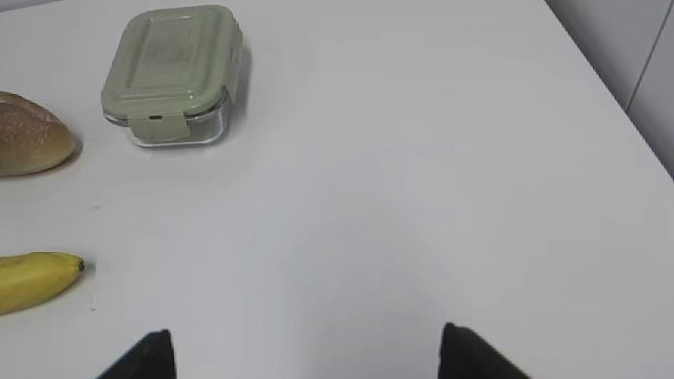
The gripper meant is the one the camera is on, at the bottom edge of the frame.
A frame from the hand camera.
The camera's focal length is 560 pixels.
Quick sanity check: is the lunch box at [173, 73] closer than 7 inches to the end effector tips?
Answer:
nope
